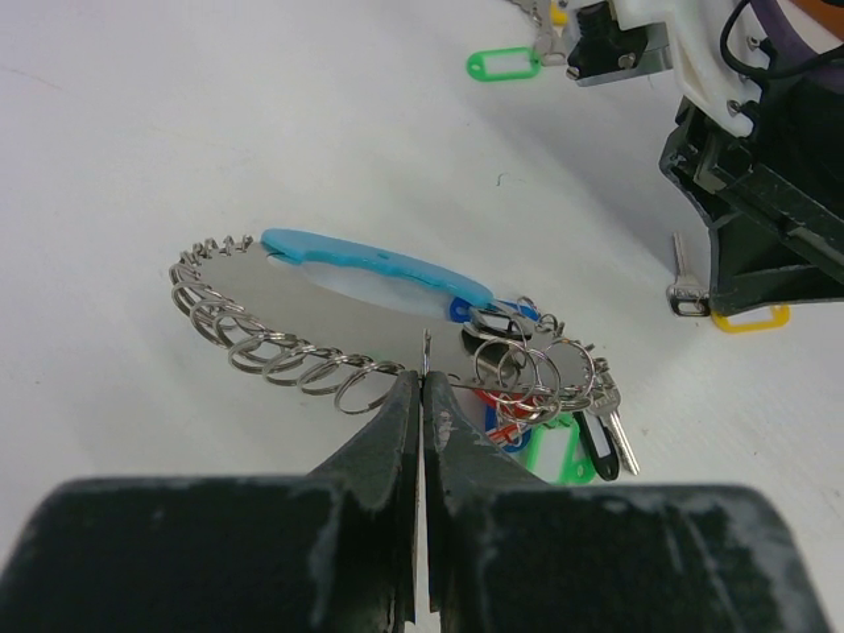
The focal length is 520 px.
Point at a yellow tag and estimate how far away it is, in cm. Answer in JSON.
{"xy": [774, 317], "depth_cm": 28.6}
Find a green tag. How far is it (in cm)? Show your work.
Position in the image: (503, 65)
Edges: (467, 67), (539, 61)
Span in pixels = sqrt((539 - 467)^2 + (67 - 61)^2) = 72 px
True span ≈ 4.7 cm
Depth = focal length * true span / span in pixels = 520 * 4.7 / 72 = 33.9 cm
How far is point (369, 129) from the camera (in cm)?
29.7
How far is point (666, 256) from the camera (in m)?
0.292
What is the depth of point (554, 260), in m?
0.283
